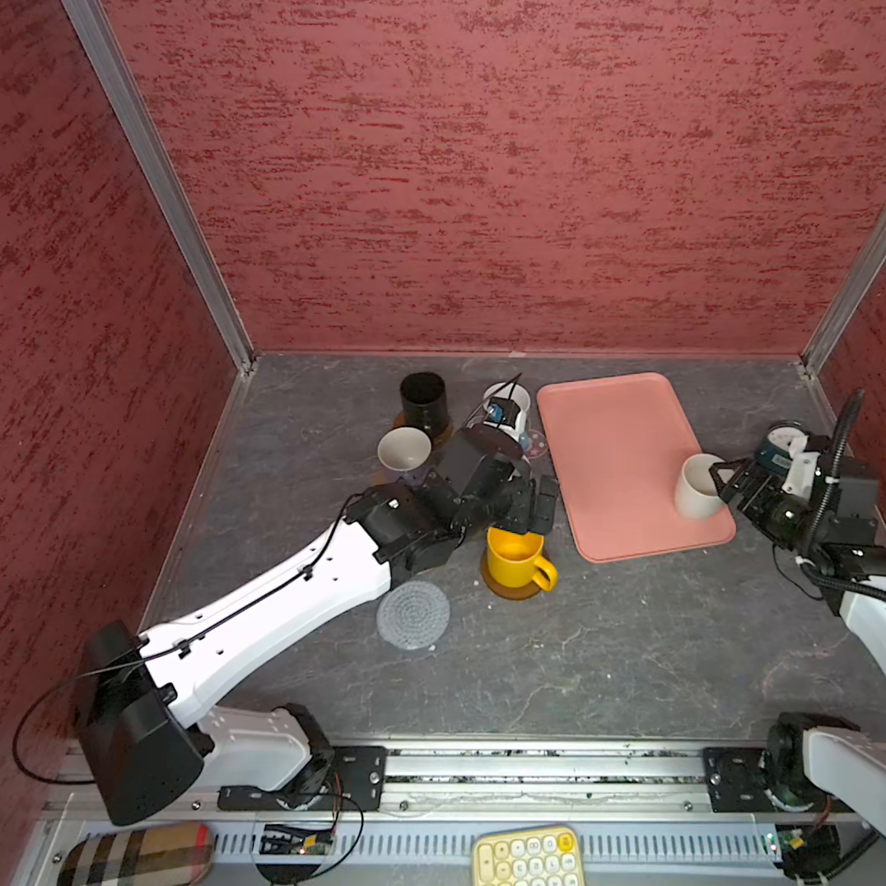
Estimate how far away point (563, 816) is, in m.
0.743
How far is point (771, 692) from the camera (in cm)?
83.1
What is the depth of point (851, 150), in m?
0.925
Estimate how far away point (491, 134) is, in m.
0.907
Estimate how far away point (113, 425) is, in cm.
86.5
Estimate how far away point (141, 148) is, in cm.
91.3
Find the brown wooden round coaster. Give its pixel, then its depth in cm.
(513, 593), 91.1 cm
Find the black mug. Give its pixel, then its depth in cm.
(423, 394), 104.0 cm
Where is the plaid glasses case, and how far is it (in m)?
(179, 852), 0.687 m
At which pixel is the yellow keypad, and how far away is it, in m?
(535, 860), 0.691 m
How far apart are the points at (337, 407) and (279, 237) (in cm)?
32.1
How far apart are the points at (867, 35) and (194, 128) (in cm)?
97.3
